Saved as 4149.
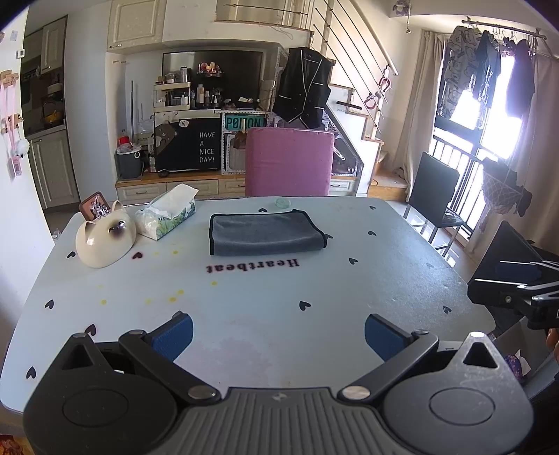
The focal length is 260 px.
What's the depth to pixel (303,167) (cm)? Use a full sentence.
Pixel (303,167) sits 212.1 centimetres from the camera.

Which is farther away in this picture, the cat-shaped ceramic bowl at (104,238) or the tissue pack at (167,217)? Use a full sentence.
Looking at the cat-shaped ceramic bowl at (104,238) and the tissue pack at (167,217), the one further back is the tissue pack.

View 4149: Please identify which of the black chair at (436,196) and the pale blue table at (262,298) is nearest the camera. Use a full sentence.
Weighing the black chair at (436,196) against the pale blue table at (262,298) for camera distance, the nearer is the pale blue table.

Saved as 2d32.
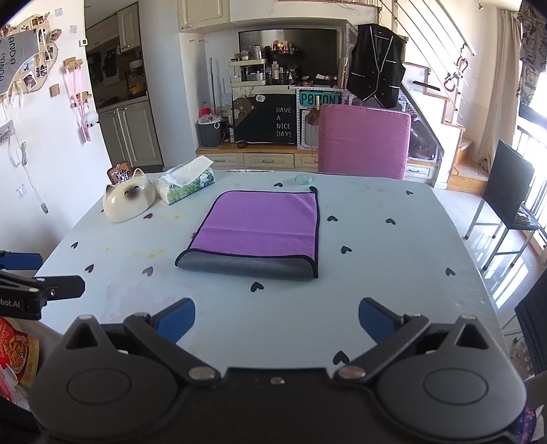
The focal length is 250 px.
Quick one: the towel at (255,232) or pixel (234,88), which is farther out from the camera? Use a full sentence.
As for pixel (234,88) and the towel at (255,232), the farther away is pixel (234,88).

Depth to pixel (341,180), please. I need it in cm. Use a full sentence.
Seen from the camera, pixel (341,180) lies at a depth of 79.3 centimetres.

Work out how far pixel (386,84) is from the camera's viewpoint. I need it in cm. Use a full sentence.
The image puts pixel (386,84) at a depth of 163.7 centimetres.

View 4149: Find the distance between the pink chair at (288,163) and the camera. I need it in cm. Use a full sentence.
From the lens, the pink chair at (288,163) is about 205.9 centimetres away.

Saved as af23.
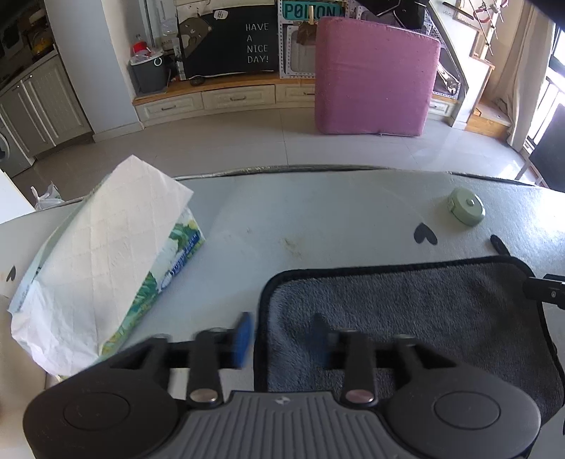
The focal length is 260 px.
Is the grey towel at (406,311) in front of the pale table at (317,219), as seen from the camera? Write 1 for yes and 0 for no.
1

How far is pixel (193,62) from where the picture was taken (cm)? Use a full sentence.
The z-distance from the camera to pixel (193,62) is 128.0 centimetres.

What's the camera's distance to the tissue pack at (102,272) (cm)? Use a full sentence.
The tissue pack at (102,272) lies at roughly 14.8 centimetres from the camera.

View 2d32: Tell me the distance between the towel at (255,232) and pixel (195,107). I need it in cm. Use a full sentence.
Going straight from the towel at (255,232) to pixel (195,107) covers 217.6 centimetres.

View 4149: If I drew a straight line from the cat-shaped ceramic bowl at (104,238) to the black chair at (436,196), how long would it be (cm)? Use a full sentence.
In the real scene, the cat-shaped ceramic bowl at (104,238) and the black chair at (436,196) are separated by 197.0 centimetres, point to point.

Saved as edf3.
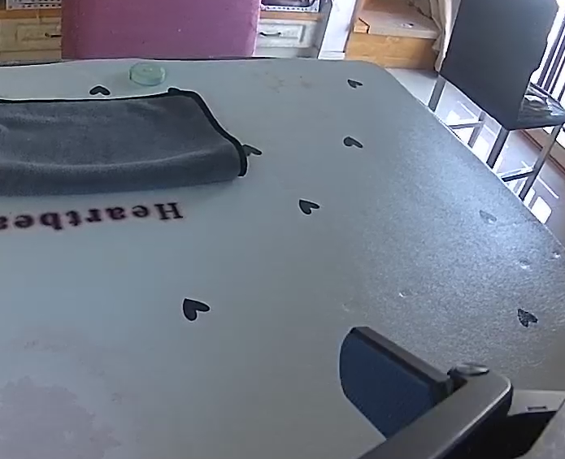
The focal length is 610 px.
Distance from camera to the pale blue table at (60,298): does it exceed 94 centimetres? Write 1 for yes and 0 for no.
0

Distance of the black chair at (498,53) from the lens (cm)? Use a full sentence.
The camera is separated from the black chair at (498,53) by 186.0 centimetres.

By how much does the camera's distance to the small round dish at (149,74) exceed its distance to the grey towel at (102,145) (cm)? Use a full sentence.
From the viewpoint, the small round dish at (149,74) is farther than the grey towel at (102,145) by approximately 15.9 centimetres.

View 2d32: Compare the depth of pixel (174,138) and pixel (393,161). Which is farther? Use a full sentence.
Of pixel (174,138) and pixel (393,161), the more distant from the viewpoint is pixel (174,138).

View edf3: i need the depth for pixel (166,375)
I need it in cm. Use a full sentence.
The distance from the camera to pixel (166,375) is 47.2 centimetres.

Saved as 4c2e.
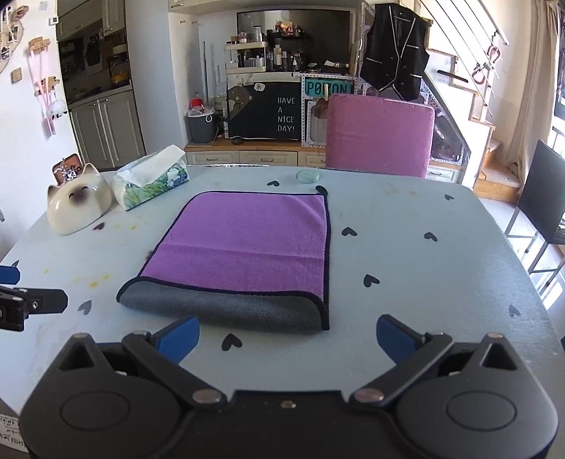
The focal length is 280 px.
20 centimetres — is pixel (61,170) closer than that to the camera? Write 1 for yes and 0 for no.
0

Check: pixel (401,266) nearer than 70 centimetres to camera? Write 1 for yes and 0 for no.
1

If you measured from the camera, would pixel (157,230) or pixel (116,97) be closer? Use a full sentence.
Comparing pixel (157,230) with pixel (116,97), the nearer to the camera is pixel (157,230).

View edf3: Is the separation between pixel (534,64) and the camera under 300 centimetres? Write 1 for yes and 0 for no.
1

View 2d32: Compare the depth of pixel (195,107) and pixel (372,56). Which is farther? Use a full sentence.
Comparing pixel (372,56) and pixel (195,107), the more distant object is pixel (195,107).

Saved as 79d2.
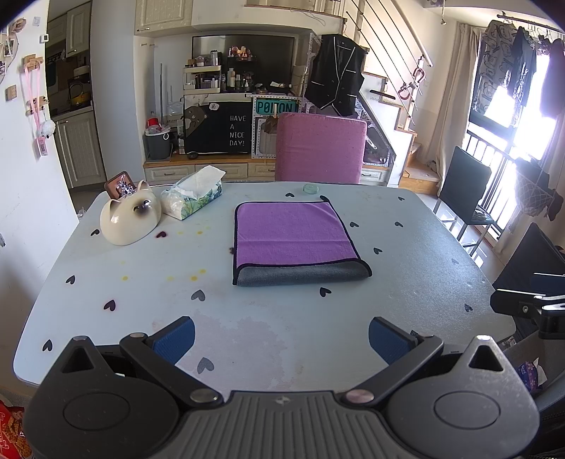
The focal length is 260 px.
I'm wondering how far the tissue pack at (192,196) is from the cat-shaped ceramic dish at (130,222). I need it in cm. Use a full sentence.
From the cat-shaped ceramic dish at (130,222) to the tissue pack at (192,196) it is 17.9 centimetres.

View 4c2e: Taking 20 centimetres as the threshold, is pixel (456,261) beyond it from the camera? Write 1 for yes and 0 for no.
1

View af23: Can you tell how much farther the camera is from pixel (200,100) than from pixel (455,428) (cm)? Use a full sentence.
Along the depth axis, pixel (200,100) lies beyond pixel (455,428) by 142.0 centimetres.

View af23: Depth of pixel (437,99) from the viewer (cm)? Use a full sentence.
Along the camera's viewing axis, pixel (437,99) is 147.6 centimetres out.

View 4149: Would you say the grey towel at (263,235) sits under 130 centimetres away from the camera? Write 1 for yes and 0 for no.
1

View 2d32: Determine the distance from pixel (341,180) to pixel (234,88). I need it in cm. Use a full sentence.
Pixel (234,88) lies at a distance from pixel (341,180) of about 178.4 centimetres.

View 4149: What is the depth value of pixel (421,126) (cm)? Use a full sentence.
Pixel (421,126) appears at a camera distance of 247.3 centimetres.

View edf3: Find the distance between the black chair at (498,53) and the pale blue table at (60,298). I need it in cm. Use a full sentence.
The real-world distance between the black chair at (498,53) and the pale blue table at (60,298) is approximately 175.6 centimetres.

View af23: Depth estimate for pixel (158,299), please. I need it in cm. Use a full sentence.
Looking through the camera, pixel (158,299) is about 20.3 centimetres away.

